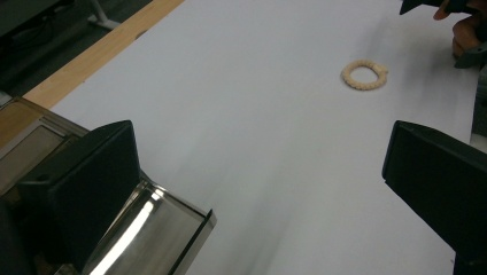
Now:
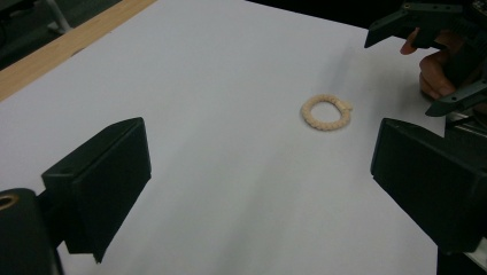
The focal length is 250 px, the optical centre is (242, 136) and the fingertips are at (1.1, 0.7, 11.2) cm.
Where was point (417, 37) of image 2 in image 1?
[449, 3]
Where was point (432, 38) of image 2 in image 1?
[464, 3]
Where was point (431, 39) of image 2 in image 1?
[463, 4]
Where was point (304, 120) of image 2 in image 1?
[344, 82]
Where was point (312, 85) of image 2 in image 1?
[351, 52]
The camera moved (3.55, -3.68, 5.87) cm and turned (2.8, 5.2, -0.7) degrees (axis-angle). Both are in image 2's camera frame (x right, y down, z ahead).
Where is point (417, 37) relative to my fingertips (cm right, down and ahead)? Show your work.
Same point in image 1: (449, 3)
Lens distortion: small, but the shift is too small to rely on once the turn is undone
Depth ≈ 25.9 cm
Right of the camera ≈ 18.4 cm
Down from the camera ≈ -10.5 cm
From the fingertips = (right, down, depth) - fingertips = (18.4, -10.5, 25.9) - (1.1, 0.7, 11.2) = (17.3, -11.2, 14.7) cm
Would closing now pinch that exact spot? no
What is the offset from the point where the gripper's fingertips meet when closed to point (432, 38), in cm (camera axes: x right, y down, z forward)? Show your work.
Same point in image 1: (464, 3)
Lens distortion: small
With the camera's turn undone = (464, 3) rotated by (-2.8, -5.2, 0.7) degrees = (423, 29)
Parallax in x = 423 - 432 = -9 px, too small to triangulate
Depth ≈ 25.4 cm
Right of the camera ≈ 19.6 cm
Down from the camera ≈ -10.2 cm
From the fingertips = (right, down, depth) - fingertips = (19.6, -10.2, 25.4) - (1.1, 0.7, 11.2) = (18.5, -10.9, 14.2) cm
Would closing now pinch that exact spot? no
